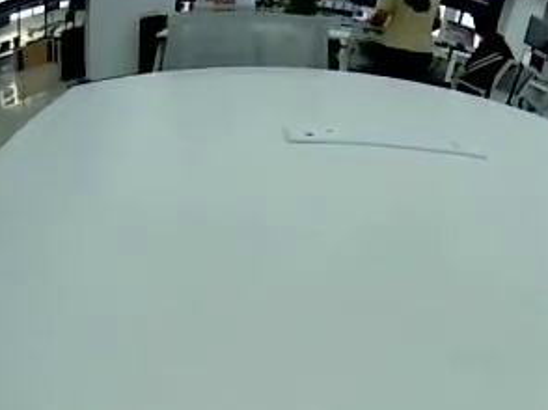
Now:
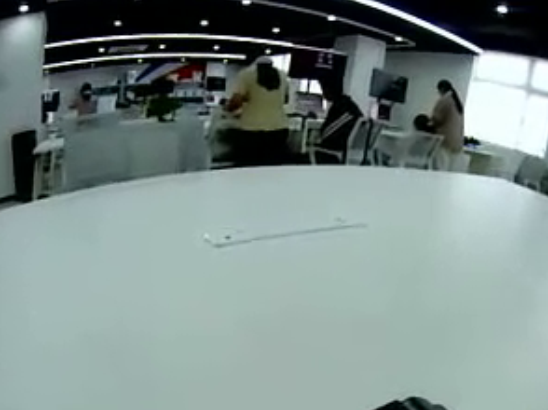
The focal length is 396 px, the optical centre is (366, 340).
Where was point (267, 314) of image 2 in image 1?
[310, 231]
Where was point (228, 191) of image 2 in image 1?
[343, 91]
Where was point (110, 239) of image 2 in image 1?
[179, 118]
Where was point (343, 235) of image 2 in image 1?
[451, 162]
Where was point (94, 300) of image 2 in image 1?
[121, 180]
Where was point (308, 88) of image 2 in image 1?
[460, 20]
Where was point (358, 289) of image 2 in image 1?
[445, 229]
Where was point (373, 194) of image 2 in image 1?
[503, 131]
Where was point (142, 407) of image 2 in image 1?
[98, 321]
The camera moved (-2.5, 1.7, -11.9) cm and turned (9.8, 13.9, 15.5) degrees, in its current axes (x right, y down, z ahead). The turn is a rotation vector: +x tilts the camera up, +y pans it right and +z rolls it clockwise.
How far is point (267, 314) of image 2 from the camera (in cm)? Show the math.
Match in image 1: (310, 231)
Lens distortion: small
With the camera's turn undone = (310, 231) rotated by (-9.8, -13.9, -15.5) degrees = (191, 328)
Parallax in x = 191 - 267 = -76 px
Pixels from centre = 191 - 366 = -175 px
Depth = (focal length * move right - pixels from centre * move ahead) / parallax = (396 * (-2.5) - (-175) * (-11.9)) / (-76) = (-990 - 2082.5) / (-76) = -3072.5 / (-76) = 40.4 cm
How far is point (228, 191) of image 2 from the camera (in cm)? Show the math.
Match in image 1: (343, 91)
Lens distortion: too large to triangulate
Depth by eye: about 79.7 cm
